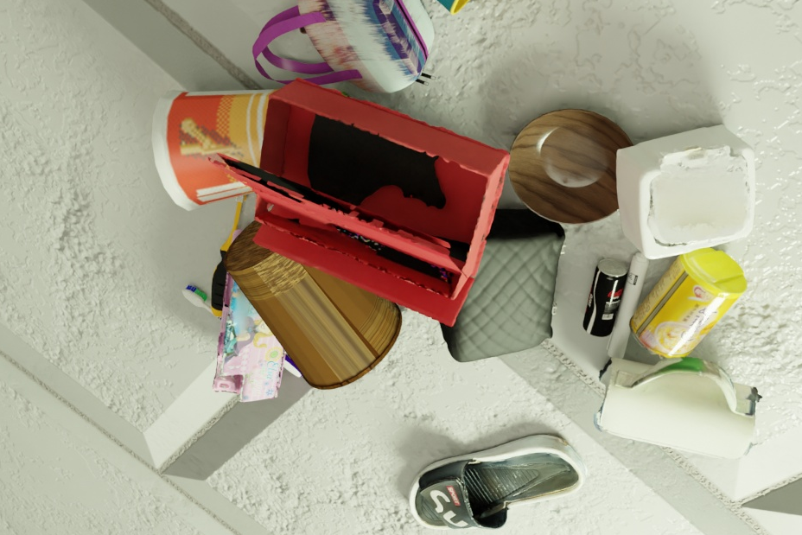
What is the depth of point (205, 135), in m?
0.747
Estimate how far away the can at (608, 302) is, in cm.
81.9
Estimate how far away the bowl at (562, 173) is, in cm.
75.0
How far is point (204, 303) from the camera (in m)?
1.004
